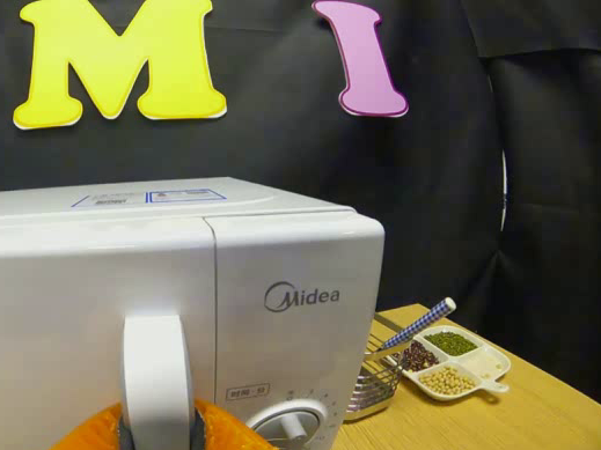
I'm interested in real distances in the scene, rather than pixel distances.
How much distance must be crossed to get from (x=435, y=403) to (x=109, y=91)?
63.9cm

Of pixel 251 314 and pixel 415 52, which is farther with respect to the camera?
pixel 415 52

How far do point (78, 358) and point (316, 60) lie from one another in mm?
667

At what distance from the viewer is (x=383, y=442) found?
27.2cm

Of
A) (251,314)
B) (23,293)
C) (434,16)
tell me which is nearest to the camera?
(23,293)

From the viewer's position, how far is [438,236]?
75.8 cm

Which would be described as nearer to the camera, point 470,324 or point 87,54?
point 87,54

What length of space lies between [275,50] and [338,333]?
0.606 m

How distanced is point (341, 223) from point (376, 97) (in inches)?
24.53

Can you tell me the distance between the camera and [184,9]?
0.524 metres

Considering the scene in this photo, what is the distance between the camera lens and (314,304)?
5.50 inches

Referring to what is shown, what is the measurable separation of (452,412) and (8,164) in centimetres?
67.8

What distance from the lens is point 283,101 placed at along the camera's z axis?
0.607m

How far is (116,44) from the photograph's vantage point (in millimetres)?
477

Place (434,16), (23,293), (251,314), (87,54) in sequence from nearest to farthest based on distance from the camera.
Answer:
(23,293) < (251,314) < (87,54) < (434,16)

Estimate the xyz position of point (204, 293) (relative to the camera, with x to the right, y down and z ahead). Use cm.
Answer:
(-3.2, 2.7, 12.1)

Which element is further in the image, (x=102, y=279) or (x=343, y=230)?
(x=343, y=230)

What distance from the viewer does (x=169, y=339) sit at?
10.8cm

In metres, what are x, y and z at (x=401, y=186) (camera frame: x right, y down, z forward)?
(0.205, -0.084, 0.719)

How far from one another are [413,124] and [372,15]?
0.275m

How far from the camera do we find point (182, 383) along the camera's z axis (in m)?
0.099

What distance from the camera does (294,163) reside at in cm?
62.2

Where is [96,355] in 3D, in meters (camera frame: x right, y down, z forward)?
(-0.069, 0.054, 0.110)
